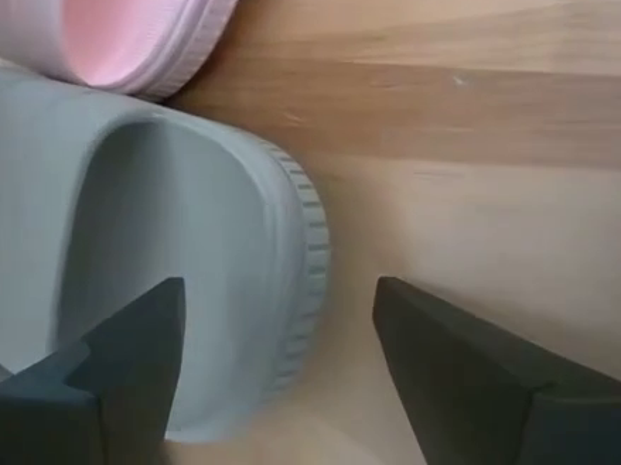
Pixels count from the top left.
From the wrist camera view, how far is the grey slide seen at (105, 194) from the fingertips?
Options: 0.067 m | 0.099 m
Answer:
0.067 m
